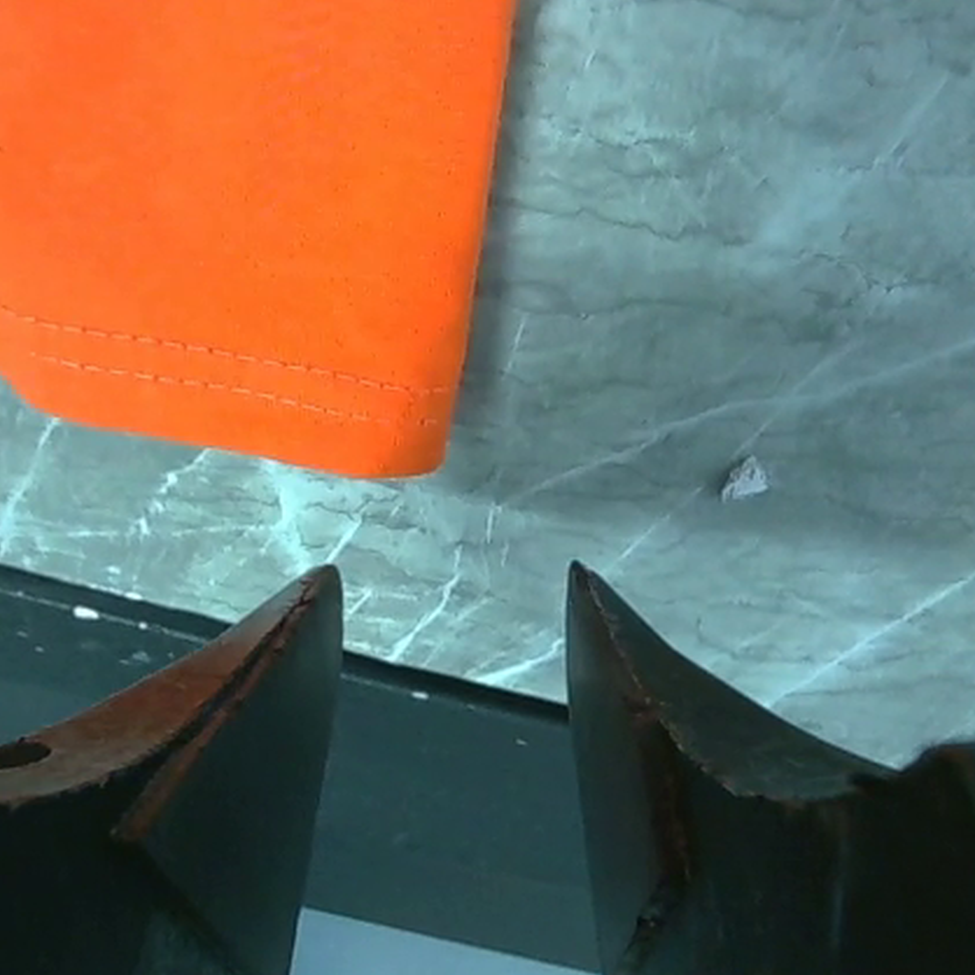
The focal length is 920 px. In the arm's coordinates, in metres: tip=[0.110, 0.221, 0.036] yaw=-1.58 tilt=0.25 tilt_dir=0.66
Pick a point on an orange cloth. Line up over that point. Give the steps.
Orange cloth: at (162, 173)
Spot straight below the gripper: (479, 485)
Gap right in the image ≈ -0.044 m
Gap up in the image ≈ 0.061 m
Image right, in the arm's axes = (cos(yaw), sin(yaw)) = (cos(-1.58), sin(-1.58)) = (-0.009, -1.000)
Image up, in the arm's axes = (-sin(yaw), cos(yaw)) = (1.000, -0.009)
Move = gap right × image right + gap up × image up = -0.044 × (-0.009, -1.000) + 0.061 × (1.000, -0.009) = (0.061, 0.043) m
Goal = tip + move = (0.110, 0.221) + (0.061, 0.043) = (0.171, 0.264) m
Length of the move = √(0.061² + 0.043²) = 0.075 m
Lined up before moving (within 0.02 m)? 0.075 ≥ 0.02, so no
